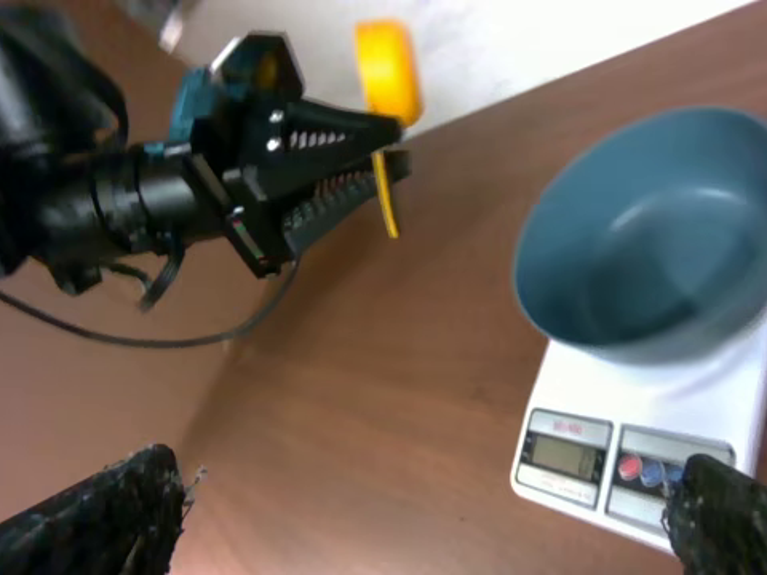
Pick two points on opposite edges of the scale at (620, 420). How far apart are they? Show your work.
Real span ≈ 14.8 cm
Opposite edges: (535, 382), (761, 434)
Span in the image = √((761 − 535)² + (434 − 382)²) = 232 px
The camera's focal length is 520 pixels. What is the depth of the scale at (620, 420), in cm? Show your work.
Depth = focal length × real span ÷ span in the image = 520 × 14.8 ÷ 232 = 33.2 cm
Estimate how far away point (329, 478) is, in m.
0.537
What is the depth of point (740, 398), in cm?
28.6
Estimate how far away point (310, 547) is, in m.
0.506
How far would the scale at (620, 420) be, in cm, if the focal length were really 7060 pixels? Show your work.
Depth = focal length × real span ÷ span in the image = 7060 × 14.8 ÷ 232 = 450.4 cm
